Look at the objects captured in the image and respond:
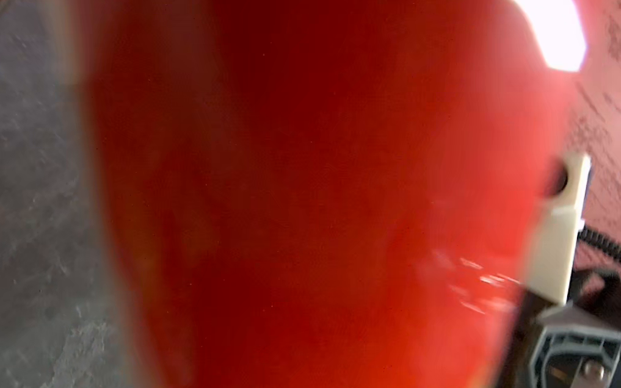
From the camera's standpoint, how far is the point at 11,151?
419 mm

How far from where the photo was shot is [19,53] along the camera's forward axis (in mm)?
492

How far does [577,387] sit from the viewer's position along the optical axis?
185 mm

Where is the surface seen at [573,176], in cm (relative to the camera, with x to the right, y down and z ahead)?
(13.1, -1.0, 21.7)

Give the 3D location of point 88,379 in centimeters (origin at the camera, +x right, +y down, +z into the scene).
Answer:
(-20.1, 15.5, 38.0)

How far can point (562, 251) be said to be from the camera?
0.721ft

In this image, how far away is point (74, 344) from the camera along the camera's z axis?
38.3 cm

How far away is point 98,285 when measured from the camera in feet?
1.42

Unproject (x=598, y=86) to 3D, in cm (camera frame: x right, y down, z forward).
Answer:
(39.9, -14.2, 58.8)

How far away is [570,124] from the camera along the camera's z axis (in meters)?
0.61

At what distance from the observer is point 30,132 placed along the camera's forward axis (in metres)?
0.45

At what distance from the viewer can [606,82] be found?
1.919ft
